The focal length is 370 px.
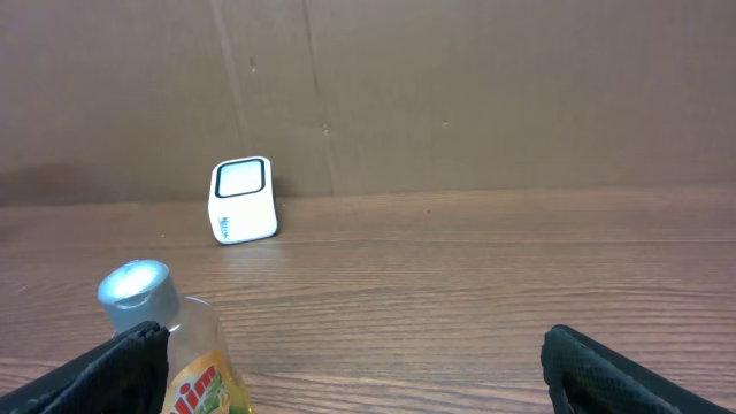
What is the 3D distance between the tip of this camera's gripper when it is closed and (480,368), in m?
0.25

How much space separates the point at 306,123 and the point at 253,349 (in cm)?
37.9

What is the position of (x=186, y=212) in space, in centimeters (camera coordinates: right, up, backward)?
(-31.4, -1.2, -65.6)

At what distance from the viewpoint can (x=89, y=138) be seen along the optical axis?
695mm

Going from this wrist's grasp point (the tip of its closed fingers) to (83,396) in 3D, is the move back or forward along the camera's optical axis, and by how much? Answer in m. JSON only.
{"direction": "back", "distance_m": 0.028}

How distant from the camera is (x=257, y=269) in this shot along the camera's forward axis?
0.47 metres

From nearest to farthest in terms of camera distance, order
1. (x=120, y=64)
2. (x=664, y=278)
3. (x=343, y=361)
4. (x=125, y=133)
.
(x=343, y=361)
(x=664, y=278)
(x=120, y=64)
(x=125, y=133)

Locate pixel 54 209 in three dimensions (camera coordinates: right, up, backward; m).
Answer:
(-0.619, -0.009, -0.737)

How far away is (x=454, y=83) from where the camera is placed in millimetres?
552

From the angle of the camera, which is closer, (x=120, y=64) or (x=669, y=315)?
(x=669, y=315)

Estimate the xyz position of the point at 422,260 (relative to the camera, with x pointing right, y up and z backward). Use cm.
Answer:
(7.0, -6.6, -44.9)

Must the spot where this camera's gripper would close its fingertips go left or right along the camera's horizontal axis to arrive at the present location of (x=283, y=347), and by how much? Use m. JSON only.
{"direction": "left", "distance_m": 0.075}

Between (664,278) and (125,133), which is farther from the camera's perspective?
(125,133)

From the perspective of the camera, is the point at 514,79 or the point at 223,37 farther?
the point at 223,37

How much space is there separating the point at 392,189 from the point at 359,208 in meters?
0.08

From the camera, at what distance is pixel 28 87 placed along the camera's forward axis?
670 millimetres

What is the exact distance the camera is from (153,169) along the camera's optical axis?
0.70 metres

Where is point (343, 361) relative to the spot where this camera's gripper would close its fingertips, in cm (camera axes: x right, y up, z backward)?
(-1.8, -10.1, -22.9)

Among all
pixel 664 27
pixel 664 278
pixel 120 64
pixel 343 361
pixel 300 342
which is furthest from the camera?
pixel 120 64

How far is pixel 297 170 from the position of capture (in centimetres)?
65.5

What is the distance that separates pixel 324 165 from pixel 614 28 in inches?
18.06

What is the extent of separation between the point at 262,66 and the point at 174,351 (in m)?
0.49

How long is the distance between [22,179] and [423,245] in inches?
33.01

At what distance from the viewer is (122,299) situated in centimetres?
17.9

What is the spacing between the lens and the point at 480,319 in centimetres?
35.2

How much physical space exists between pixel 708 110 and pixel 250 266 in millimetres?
661

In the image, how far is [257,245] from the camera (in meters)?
0.52
